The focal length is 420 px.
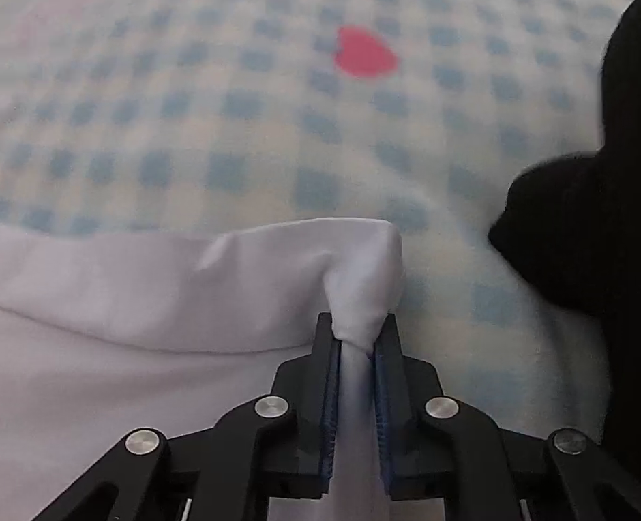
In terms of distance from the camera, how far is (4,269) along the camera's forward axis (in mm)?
146

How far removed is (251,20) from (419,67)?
0.10 meters

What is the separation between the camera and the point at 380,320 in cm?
10.8

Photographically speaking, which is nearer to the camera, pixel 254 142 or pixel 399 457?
pixel 399 457

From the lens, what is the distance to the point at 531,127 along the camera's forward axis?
0.17m

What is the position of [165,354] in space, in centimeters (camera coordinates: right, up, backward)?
(-5.3, -3.3, -13.3)

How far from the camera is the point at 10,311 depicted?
5.55 inches

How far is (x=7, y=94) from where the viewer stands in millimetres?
208

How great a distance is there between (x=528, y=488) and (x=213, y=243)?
0.388 ft

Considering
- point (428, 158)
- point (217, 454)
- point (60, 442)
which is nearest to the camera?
point (217, 454)

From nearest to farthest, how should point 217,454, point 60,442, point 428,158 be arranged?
point 217,454 < point 60,442 < point 428,158

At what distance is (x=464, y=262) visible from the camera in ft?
0.45

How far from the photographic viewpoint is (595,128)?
0.17 metres

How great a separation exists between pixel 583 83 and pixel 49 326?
280 millimetres

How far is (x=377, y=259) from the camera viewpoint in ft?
0.39

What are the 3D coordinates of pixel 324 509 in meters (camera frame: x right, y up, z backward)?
(0.000, -0.081, -0.119)

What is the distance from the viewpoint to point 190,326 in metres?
0.13

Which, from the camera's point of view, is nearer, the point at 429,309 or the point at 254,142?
the point at 429,309

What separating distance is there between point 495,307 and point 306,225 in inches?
2.68

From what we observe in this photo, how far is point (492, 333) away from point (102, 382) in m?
0.13

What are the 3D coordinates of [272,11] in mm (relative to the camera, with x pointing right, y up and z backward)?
(-32, 149, -220)

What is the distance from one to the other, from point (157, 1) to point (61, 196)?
15.9 cm

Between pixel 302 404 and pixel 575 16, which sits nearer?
pixel 302 404
